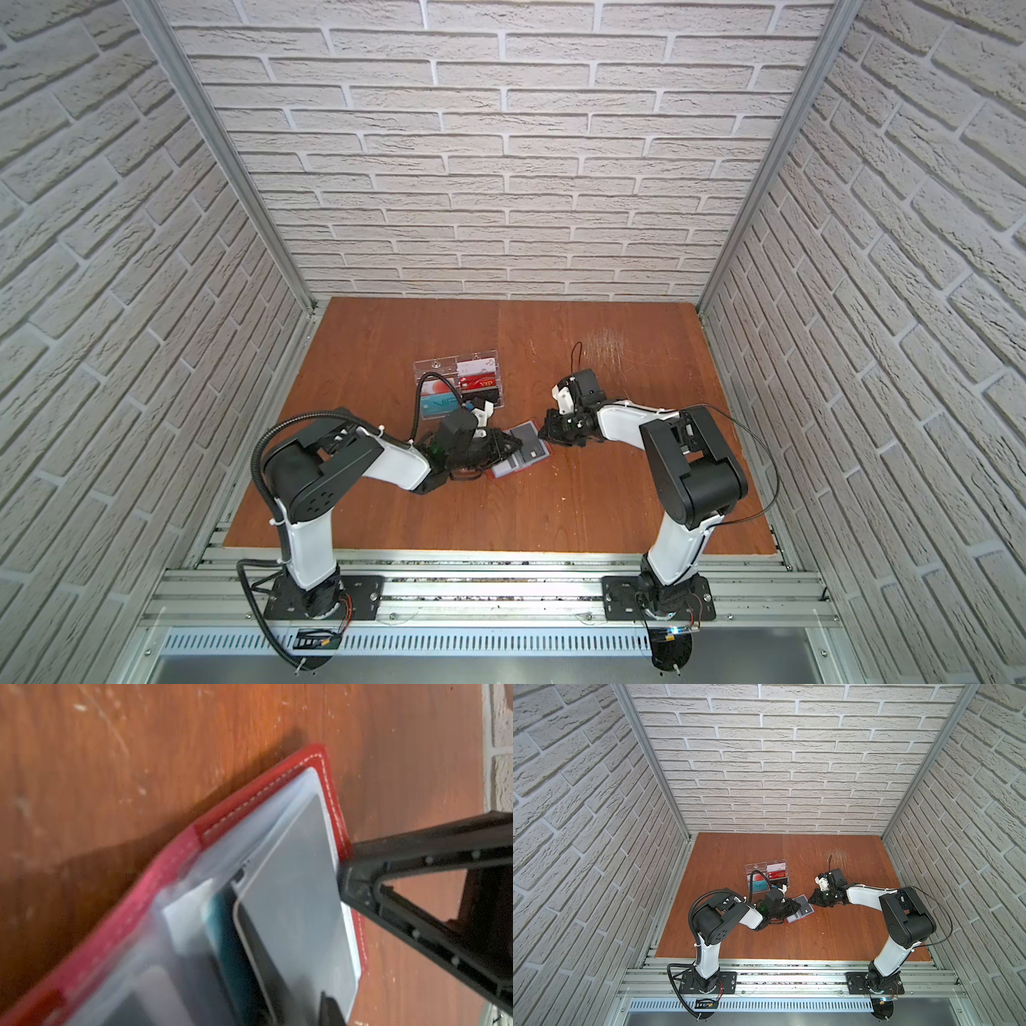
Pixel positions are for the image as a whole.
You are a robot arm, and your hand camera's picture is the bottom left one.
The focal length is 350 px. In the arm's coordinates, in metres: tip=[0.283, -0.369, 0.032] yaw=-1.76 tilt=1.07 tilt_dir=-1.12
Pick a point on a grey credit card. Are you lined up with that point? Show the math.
Grey credit card: pixel (292, 916)
Where the gripper would land, going straight down: (297, 1018)
Offset right in the image ≈ 0.001 m
Offset up in the image ≈ 0.024 m
Image right, in the arm's axes = (cos(yaw), sin(yaw)) = (cos(-1.76), sin(-1.76)) = (-0.188, -0.982)
Image up, in the arm's axes = (-sin(yaw), cos(yaw)) = (0.982, -0.188)
Move = offset right × image right + offset up × image up = 0.001 × (-0.188, -0.982) + 0.024 × (0.982, -0.188) = (0.023, -0.005) m
Goal = tip + move = (0.283, -0.369) + (0.023, -0.005) = (0.306, -0.374) m
Distance to move = √(0.023² + (-0.005)²) = 0.024 m
Lined up (within 0.02 m)? 0.024 ≥ 0.02, so no
